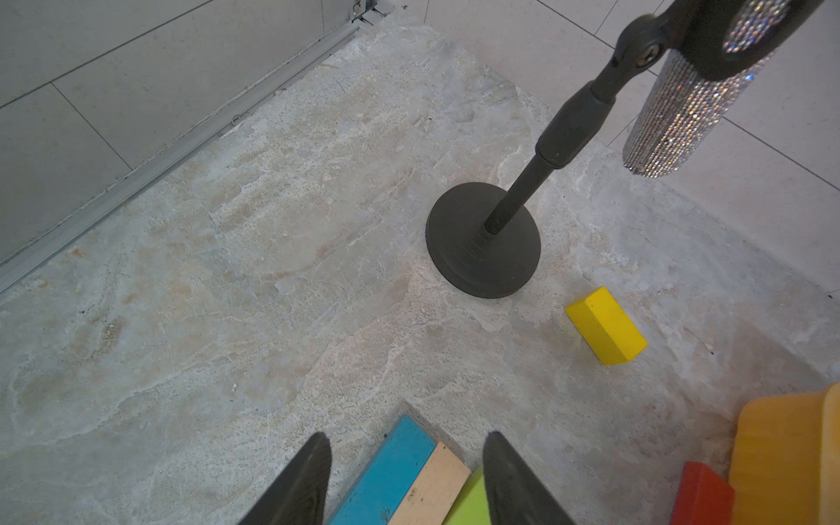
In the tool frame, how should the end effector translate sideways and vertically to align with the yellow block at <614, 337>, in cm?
You'd move 16.9 centimetres right and 6.5 centimetres down.

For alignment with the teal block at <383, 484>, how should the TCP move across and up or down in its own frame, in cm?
It's 1.6 centimetres left and 11.0 centimetres down in the gripper's frame.

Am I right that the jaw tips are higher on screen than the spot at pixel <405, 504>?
Yes.

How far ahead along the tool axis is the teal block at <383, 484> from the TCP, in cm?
Something like 5.0 centimetres.

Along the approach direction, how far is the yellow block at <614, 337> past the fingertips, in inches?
The yellow block at <614, 337> is 5.2 inches ahead.

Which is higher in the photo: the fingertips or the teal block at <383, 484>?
The fingertips are higher in the photo.

